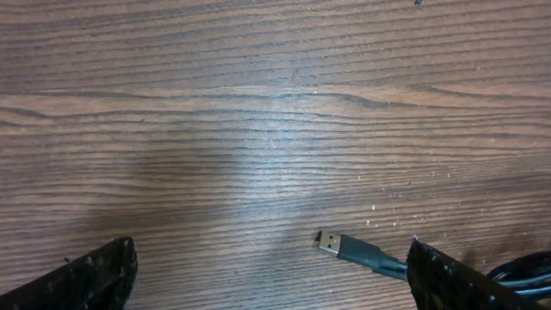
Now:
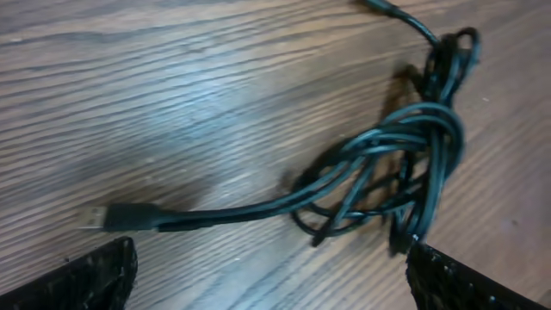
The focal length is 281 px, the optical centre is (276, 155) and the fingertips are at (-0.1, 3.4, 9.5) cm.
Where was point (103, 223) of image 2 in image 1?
[338, 249]
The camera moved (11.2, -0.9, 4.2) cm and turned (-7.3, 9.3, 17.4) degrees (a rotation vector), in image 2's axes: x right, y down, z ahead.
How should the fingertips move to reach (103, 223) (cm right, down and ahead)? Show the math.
In image 1: (338, 249)
Lens distortion: small
With the camera's turn undone = (338, 249) rotated by (7.3, -9.3, -17.4) degrees = (309, 194)
Parallax in x = 309 - 103 = 206 px
Pixels from centre = 309 - 276 = 33 px
Depth = (focal length * move right - pixels from centre * move ahead) / parallax = (281 * 11.2 - 33 * 4.2) / 206 = (3147.2 - 138.6) / 206 = 3008.6 / 206 = 14.6 cm
Right of the camera = (x - centre x) * depth / focal length = (103 - 276) * 14.6 / 281 = -9.0 cm
Down from the camera = (y - centre y) * depth / focal length = (223 - 155) * 14.6 / 281 = 3.5 cm
From the fingertips = (right, down, depth) - fingertips = (-9.0, 3.5, 14.6) - (-0.1, 3.4, 9.5) = (-8.9, 0.1, 5.1) cm
If I closed now, would that point be between the fingertips? no
